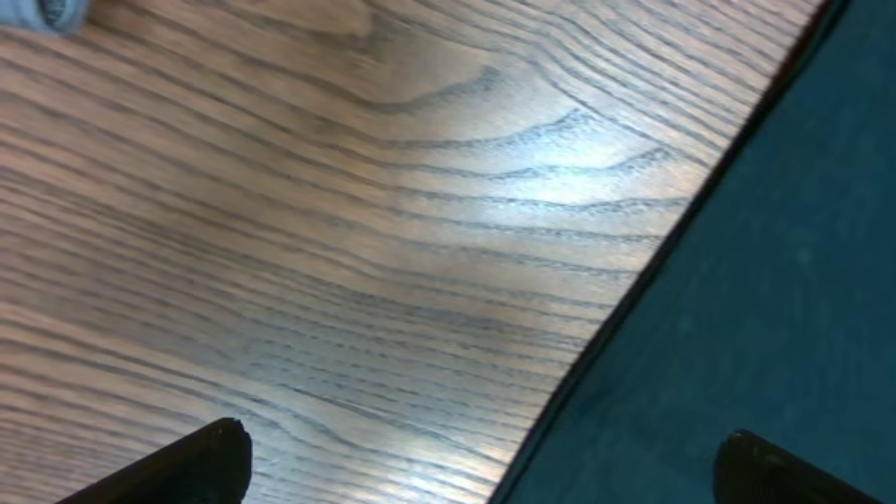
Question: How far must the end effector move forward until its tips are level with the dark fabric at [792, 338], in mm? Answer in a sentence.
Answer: The forward offset of the dark fabric at [792, 338] from the gripper's fingertips along the gripper's pointing direction is 87 mm.

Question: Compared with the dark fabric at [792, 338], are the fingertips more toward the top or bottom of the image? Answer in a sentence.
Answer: The fingertips are nearer the bottom of the image than the dark fabric at [792, 338].

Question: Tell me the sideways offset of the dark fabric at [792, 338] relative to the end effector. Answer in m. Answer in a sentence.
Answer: To line the gripper up with the dark fabric at [792, 338], it needs to move 0.118 m right.

